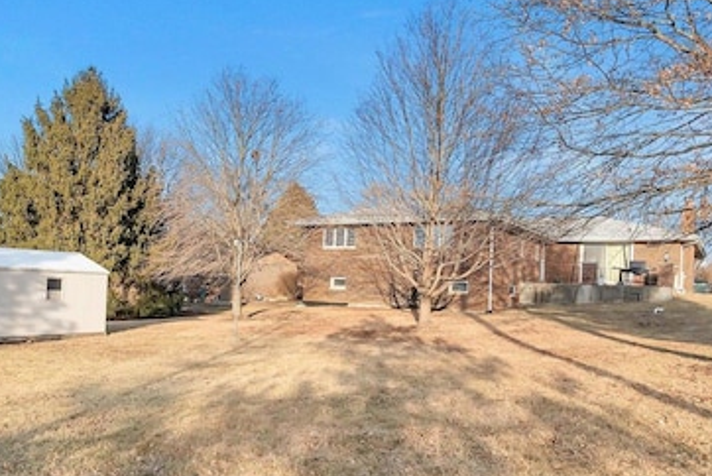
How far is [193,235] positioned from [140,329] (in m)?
4.01

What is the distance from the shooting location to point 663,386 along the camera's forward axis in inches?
356

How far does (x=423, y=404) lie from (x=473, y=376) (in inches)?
87.7

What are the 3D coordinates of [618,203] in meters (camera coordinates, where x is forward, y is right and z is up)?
(9.45, 3.85, 0.50)

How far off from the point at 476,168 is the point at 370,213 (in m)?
3.28

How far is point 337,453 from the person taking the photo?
6524 mm

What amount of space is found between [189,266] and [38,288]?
6.81 metres

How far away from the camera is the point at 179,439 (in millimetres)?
7077

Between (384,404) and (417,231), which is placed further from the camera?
(417,231)

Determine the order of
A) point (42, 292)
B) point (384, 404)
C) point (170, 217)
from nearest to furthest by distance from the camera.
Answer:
point (384, 404) < point (42, 292) < point (170, 217)

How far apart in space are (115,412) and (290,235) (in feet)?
56.0

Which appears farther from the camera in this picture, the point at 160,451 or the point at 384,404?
the point at 384,404

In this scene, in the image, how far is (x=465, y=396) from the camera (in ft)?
29.7

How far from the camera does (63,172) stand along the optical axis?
85.5 feet

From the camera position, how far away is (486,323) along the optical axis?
19.9 metres

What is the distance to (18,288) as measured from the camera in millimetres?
17434

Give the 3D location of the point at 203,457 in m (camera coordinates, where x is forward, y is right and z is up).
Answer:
(6.41, -1.54, -2.22)

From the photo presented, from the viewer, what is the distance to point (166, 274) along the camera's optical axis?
25840 mm

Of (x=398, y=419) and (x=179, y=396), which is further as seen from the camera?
(x=179, y=396)

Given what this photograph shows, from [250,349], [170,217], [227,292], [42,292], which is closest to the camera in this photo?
[250,349]

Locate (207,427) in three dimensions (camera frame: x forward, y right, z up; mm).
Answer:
(7547, -1768, -2263)

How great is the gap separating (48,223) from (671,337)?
897 inches

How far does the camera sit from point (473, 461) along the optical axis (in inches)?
244
